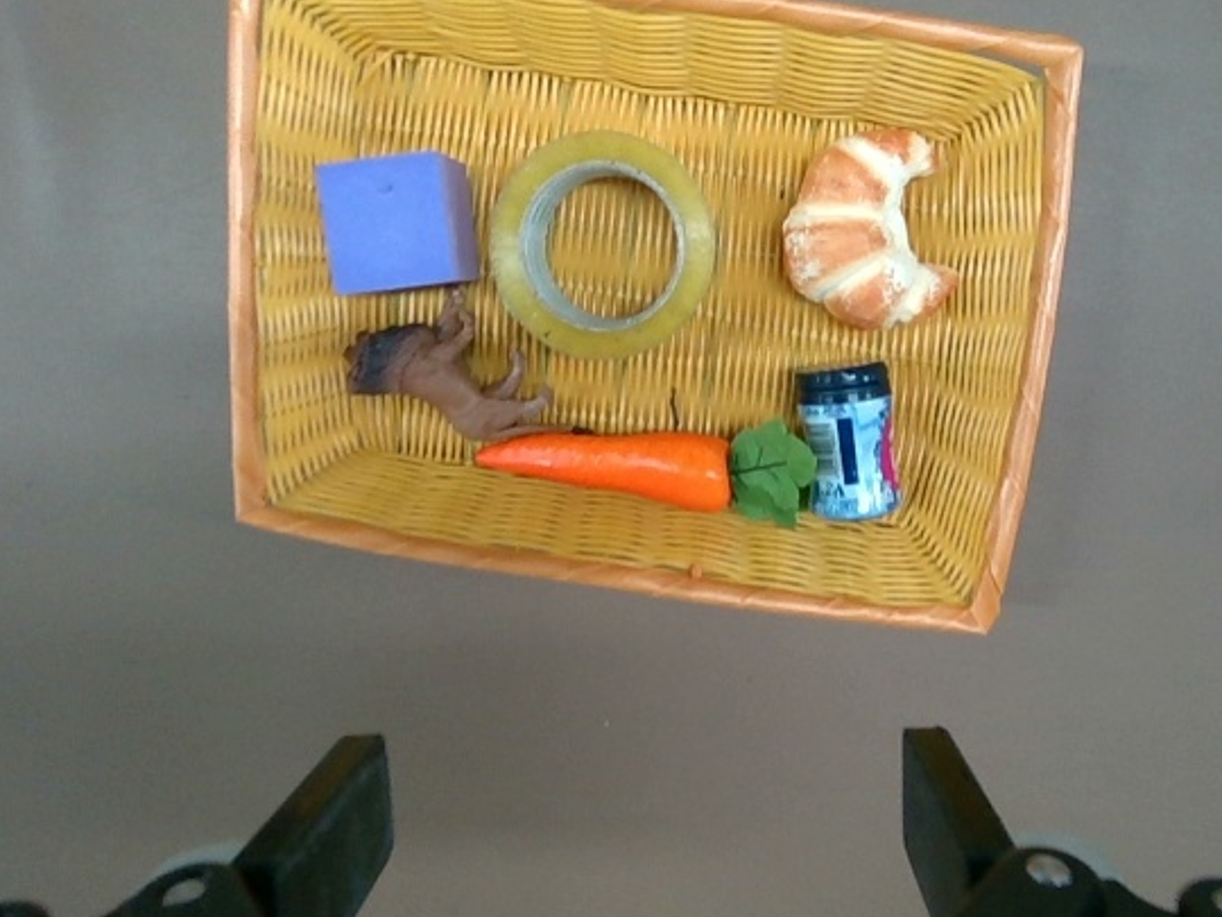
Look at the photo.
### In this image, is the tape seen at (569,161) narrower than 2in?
Nope

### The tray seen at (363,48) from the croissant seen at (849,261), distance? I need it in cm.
28cm

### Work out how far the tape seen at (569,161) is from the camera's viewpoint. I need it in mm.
425mm

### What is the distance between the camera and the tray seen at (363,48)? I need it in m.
0.45m

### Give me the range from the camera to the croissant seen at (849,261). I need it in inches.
17in

